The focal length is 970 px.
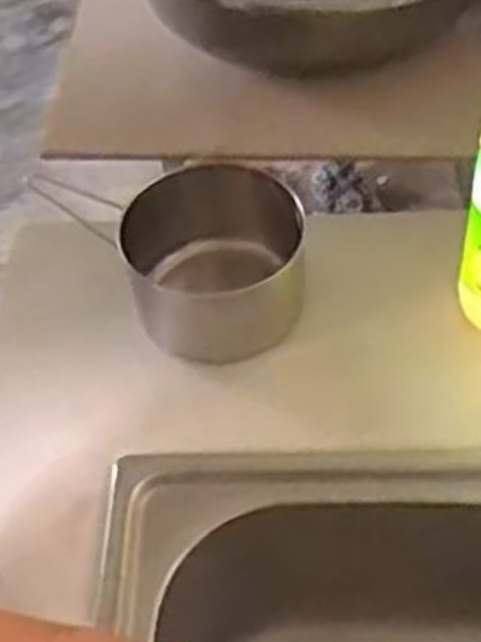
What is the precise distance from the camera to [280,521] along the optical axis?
692mm

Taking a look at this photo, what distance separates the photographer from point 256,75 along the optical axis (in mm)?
911

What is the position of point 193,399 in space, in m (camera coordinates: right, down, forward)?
(-0.036, 0.059, 0.733)

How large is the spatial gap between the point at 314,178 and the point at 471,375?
70.8 cm

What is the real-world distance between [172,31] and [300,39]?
0.130 meters

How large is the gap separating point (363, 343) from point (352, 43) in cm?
29.2

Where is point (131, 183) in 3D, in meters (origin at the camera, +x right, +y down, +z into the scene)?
(-0.095, -0.120, 0.829)

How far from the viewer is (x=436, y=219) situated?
2.636 feet

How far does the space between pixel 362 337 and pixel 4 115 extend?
1.776 meters

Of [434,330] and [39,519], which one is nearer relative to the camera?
[39,519]

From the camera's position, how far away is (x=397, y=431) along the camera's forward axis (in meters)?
0.710

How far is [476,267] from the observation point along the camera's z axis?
0.718 meters

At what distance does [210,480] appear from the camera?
2.273 feet

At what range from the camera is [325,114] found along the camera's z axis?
3.236 ft

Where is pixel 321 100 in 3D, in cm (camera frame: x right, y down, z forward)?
(8.1, -22.2, 96.2)

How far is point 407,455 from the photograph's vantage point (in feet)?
2.306

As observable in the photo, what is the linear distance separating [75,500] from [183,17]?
46.3 centimetres

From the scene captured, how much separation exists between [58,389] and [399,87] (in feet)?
1.506

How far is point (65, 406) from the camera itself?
73.9 centimetres
